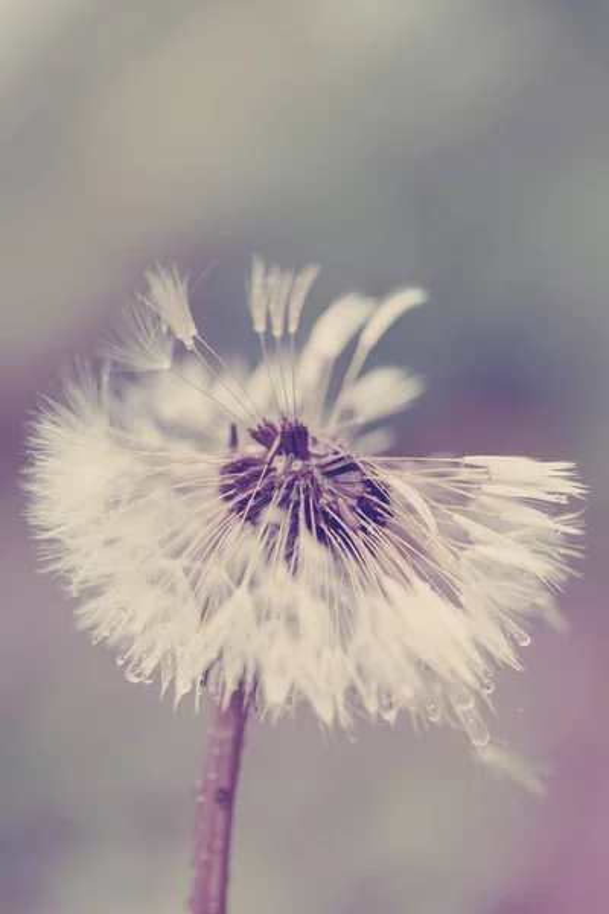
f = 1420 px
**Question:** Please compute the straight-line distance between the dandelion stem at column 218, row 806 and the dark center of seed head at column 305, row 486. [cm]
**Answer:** ~2.5 centimeters

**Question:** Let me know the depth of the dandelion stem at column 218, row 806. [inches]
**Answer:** ~4.1 inches

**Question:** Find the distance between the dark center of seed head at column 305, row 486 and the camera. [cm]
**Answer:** ~10.8 centimeters

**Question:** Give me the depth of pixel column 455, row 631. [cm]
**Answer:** ~10.5 centimeters

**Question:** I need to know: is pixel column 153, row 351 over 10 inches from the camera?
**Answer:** no

